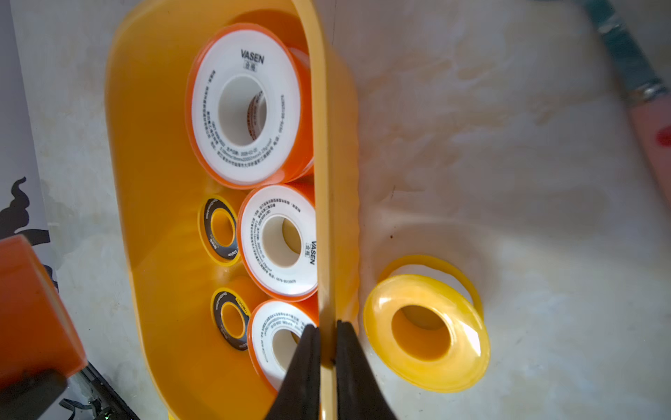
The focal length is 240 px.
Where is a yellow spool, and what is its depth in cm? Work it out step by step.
Pixel: (437, 355)
Edge pixels: (401, 377), (462, 273)
Apparent size = √((462 - 401)² + (377 - 273)²) = 121 px
Physical size ≈ 6.1 cm
Distance = focal length × physical size / apparent size = 240 × 6.1 / 121 = 12.1 cm
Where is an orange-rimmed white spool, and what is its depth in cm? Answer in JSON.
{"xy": [248, 93], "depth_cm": 13.1}
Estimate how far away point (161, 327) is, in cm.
18.3
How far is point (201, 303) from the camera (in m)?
0.20
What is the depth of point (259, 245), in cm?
14.8
